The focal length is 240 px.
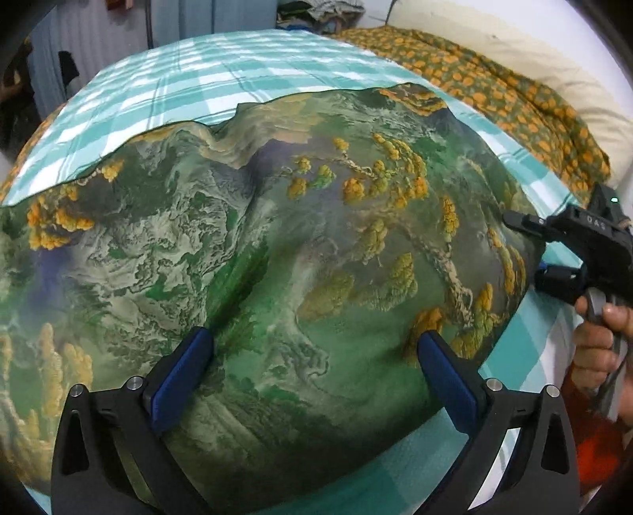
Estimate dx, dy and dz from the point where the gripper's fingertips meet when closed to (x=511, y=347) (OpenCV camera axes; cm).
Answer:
(16.9, 3.8, 1.5)

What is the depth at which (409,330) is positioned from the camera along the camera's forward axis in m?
0.113

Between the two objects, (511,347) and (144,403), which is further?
(511,347)

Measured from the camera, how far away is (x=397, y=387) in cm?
10.0

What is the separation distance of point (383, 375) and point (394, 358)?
1.0cm

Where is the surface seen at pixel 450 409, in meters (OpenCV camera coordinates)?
(0.051, 0.055, 0.068)

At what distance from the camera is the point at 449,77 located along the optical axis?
565mm

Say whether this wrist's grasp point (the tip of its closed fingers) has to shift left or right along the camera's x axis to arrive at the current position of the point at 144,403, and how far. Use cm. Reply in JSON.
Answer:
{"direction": "left", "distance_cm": 5.2}

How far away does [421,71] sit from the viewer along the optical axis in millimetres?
607

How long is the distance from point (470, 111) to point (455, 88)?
0.160 meters

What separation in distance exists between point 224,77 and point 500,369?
638 mm

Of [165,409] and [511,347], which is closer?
[165,409]

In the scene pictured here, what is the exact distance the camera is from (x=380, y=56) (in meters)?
0.694

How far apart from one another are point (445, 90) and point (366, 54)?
1.151ft

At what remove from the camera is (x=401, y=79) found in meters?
0.532

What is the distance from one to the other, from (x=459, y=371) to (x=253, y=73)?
59.7 centimetres

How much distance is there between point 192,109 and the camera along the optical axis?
0.296 metres

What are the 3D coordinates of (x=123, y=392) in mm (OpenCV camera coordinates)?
(-61, 43, 52)

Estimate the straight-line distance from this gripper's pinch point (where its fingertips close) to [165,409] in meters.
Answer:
0.088

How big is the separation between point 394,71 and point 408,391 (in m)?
0.855

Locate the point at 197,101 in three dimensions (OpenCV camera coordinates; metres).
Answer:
(-0.193, -0.268, 0.314)

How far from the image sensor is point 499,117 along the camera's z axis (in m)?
0.483

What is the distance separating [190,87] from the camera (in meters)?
0.353
